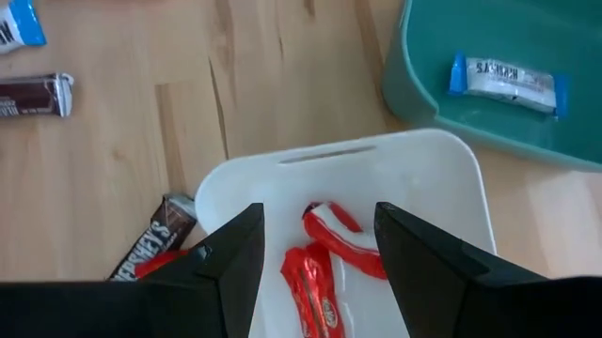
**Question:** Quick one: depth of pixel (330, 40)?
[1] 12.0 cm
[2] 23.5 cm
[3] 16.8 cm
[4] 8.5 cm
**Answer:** [2]

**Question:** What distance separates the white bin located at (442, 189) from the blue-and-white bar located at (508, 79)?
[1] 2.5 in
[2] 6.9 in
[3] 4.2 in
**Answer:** [3]

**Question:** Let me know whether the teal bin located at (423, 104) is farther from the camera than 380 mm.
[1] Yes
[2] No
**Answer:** [2]

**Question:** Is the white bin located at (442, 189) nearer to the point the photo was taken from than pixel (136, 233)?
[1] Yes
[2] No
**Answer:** [1]

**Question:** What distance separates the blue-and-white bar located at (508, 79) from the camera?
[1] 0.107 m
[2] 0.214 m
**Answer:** [2]

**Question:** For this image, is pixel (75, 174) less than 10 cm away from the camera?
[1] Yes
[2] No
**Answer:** [2]

